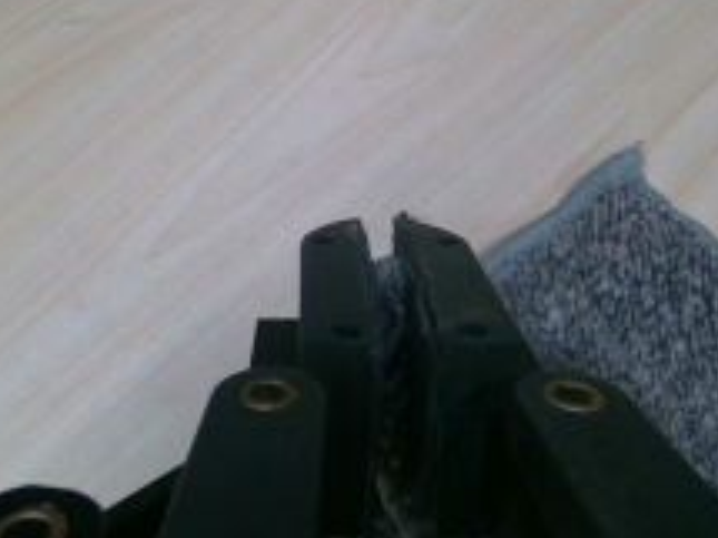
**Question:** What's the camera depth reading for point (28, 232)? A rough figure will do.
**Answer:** 19 cm or so.

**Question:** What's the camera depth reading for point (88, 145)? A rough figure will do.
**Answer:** 19 cm or so.

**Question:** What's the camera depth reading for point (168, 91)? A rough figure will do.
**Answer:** 20 cm or so.

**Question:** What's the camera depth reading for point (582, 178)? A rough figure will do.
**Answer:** 18 cm or so.

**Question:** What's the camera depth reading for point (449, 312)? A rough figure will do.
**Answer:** 9 cm or so.

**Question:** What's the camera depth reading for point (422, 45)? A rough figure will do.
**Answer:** 20 cm or so.

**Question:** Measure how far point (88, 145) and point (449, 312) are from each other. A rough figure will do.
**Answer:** Around 14 cm.

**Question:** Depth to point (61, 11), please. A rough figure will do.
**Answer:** I'd estimate 21 cm.

